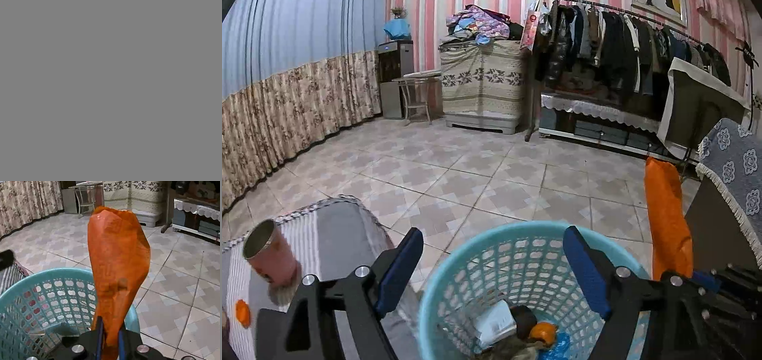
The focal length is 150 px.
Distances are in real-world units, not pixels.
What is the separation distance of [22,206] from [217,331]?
2.967 metres

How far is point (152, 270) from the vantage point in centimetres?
109.2

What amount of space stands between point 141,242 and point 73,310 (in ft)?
0.834

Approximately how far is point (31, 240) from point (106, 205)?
1.116 metres

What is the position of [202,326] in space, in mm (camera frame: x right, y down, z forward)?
(508, 296, 673)

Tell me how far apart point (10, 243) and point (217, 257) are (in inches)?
100.23

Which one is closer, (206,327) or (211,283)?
(206,327)

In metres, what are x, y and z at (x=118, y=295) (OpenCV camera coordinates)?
(0.006, 0.018, 0.106)

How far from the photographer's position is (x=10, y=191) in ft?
5.995

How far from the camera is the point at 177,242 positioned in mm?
1450

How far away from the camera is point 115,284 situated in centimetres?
10.7

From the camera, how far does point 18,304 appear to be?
0.249 m

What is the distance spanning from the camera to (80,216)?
239.5cm

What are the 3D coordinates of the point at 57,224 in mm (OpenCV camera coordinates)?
(-805, -724, 2173)

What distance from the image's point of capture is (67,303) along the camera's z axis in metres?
0.314

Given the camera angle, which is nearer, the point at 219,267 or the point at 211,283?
the point at 211,283

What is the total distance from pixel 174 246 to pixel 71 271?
1.325 metres

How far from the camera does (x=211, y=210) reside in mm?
1290

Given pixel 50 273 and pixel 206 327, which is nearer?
pixel 50 273

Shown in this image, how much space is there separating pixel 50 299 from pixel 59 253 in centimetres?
116.3

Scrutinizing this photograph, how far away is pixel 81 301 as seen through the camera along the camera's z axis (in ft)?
1.000

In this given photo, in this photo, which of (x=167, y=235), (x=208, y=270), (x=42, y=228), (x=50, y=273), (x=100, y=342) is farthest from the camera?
(x=42, y=228)

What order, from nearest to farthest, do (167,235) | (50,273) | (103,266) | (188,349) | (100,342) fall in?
1. (100,342)
2. (103,266)
3. (50,273)
4. (188,349)
5. (167,235)
